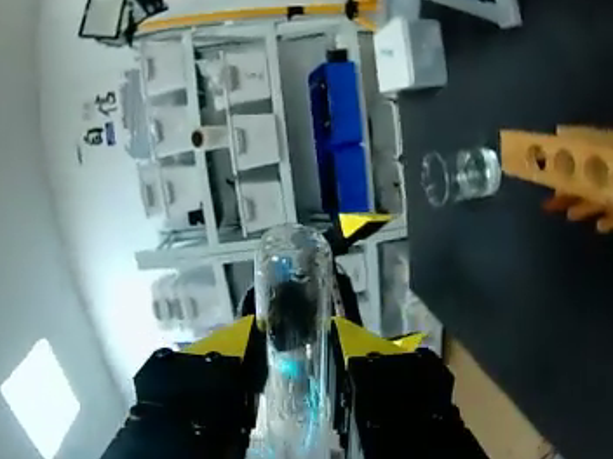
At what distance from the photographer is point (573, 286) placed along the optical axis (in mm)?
291

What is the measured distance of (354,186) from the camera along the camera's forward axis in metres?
1.851

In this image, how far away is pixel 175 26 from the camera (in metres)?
1.479

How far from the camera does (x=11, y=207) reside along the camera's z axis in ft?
5.652

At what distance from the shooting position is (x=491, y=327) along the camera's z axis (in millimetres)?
462

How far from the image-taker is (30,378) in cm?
160.8

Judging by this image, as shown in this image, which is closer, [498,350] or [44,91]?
[498,350]

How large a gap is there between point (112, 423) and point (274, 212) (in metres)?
2.380

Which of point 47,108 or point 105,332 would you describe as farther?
point 105,332

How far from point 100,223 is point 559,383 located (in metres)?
2.644

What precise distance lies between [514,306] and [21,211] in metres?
2.519

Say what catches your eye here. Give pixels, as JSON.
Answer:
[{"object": "test tube", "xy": [300, 303]}]

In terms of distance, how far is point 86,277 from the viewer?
2.401m

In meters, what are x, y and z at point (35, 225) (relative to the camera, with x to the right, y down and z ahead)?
(-1.804, 0.025, 1.978)

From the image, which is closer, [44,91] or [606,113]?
[606,113]

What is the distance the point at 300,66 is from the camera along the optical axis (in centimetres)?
217.3

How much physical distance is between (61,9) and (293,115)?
6.201 feet

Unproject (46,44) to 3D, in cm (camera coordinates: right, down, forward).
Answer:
(-186.4, -126.3, 188.0)
